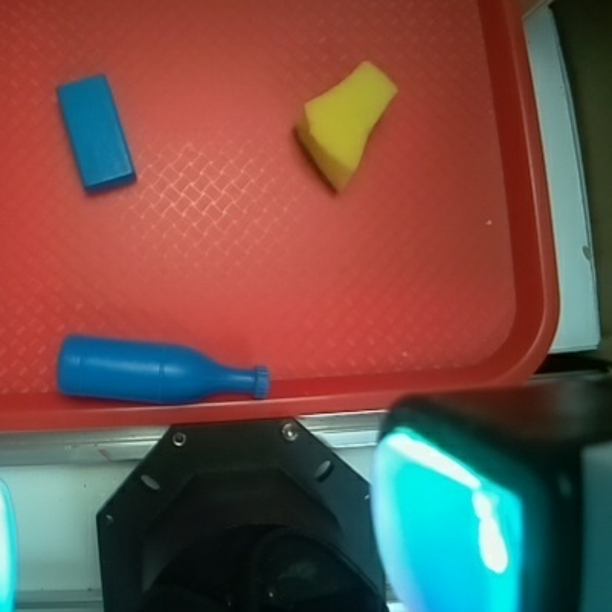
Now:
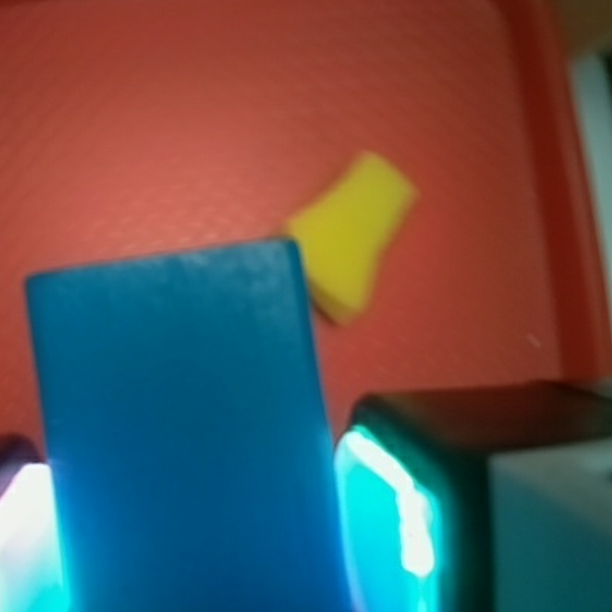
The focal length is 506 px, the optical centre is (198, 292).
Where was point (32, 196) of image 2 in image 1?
[118, 82]
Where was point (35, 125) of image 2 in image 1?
[124, 32]
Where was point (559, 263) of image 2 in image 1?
[509, 162]
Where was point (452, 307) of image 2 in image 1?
[425, 189]
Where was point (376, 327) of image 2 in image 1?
[366, 198]
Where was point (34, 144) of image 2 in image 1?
[122, 45]
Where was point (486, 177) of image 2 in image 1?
[456, 98]
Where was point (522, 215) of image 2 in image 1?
[483, 128]
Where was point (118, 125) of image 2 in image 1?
[184, 37]
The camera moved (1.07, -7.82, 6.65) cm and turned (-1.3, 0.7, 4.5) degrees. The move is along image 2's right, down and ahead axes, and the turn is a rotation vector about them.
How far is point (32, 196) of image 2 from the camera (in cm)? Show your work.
In image 1: (118, 82)
Lens distortion: small
Corrected for the turn = (118, 82) rotated by (1.3, -0.7, -4.5) degrees = (94, 75)
Parallax in y = 75 - 196 = -121 px
Pixels from centre = 75 - 292 = -217 px
Depth = (focal length * move down - pixels from centre * move ahead) / parallax = (506 * (-7.82) - (-217) * 6.65) / (-121) = (-3956.92 - (-1443.05)) / (-121) = -2513.87 / (-121) = 20.8 cm
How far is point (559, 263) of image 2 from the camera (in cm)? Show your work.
In image 1: (509, 162)
Lens distortion: too large to triangulate
Estimated depth ≈ 20.2 cm
